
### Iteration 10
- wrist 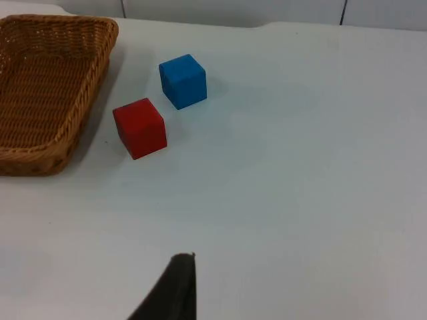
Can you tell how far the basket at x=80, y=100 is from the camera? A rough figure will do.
50 cm
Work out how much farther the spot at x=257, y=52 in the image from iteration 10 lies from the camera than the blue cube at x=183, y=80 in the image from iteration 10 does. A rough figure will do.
12 cm
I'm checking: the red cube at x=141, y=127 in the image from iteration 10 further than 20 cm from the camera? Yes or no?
yes

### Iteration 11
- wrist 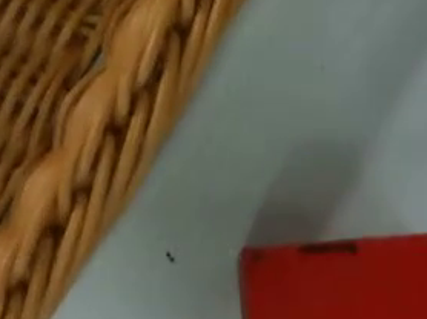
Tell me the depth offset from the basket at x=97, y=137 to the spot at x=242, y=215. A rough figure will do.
6 cm
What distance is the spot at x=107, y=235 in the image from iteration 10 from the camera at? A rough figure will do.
45 cm
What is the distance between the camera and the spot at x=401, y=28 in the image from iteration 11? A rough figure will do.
26 cm

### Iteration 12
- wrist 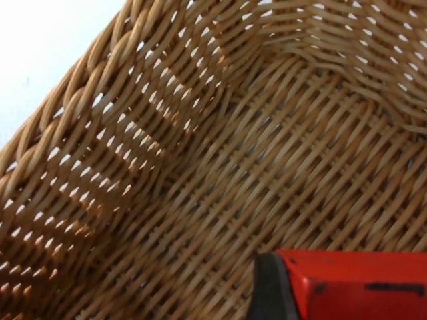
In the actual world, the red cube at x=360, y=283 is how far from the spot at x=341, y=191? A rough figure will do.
9 cm
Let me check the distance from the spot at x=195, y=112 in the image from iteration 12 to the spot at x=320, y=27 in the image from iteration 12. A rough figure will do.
6 cm
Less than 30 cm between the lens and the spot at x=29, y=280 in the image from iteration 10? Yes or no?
no

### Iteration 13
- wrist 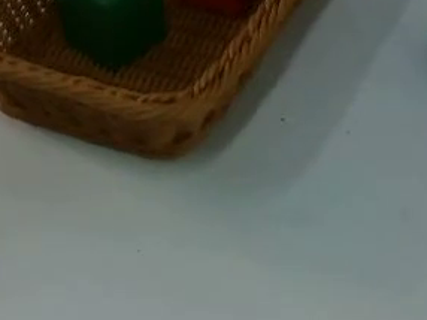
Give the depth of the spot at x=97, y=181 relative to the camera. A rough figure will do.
54 cm
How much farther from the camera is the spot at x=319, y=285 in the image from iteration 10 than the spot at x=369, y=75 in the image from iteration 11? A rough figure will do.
15 cm
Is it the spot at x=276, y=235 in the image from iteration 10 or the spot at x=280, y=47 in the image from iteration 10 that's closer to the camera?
the spot at x=276, y=235 in the image from iteration 10
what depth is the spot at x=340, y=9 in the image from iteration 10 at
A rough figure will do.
69 cm
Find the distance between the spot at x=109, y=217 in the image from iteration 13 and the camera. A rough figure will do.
52 cm
